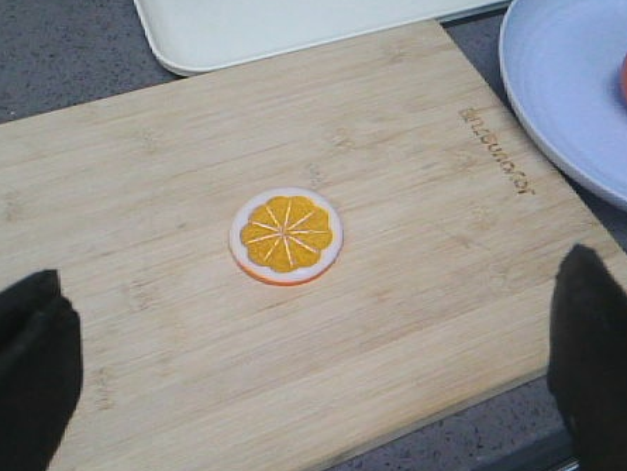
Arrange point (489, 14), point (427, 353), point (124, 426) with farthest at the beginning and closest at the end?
point (489, 14) → point (427, 353) → point (124, 426)

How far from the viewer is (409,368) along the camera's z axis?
1.039ft

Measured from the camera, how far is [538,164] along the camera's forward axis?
1.260ft

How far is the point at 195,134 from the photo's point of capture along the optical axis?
15.47 inches

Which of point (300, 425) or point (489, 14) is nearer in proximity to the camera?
point (300, 425)

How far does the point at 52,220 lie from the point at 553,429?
25.8 centimetres

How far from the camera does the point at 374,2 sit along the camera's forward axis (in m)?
0.483

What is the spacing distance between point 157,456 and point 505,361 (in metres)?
0.156

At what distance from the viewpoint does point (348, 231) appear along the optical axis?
35.8 centimetres

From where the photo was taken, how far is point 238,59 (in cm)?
44.7

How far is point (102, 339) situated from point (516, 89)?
0.895ft

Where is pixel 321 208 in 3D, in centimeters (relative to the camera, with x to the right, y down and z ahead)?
(0.4, -1.4, 36.2)

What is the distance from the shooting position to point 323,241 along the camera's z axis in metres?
0.350

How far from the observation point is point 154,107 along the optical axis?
1.324 ft

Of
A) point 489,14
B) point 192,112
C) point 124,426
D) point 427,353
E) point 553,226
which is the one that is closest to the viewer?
point 124,426

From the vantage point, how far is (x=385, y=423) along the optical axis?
0.994 feet

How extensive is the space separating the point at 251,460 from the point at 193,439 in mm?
26

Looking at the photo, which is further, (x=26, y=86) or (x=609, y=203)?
(x=26, y=86)

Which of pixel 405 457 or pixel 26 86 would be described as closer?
pixel 405 457

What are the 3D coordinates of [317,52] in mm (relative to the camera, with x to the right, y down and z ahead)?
(3, -117, 437)

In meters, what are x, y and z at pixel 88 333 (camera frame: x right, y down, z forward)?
(-0.102, 0.044, 0.323)

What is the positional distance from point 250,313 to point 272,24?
22.9 cm

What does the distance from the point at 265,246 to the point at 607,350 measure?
0.265 metres
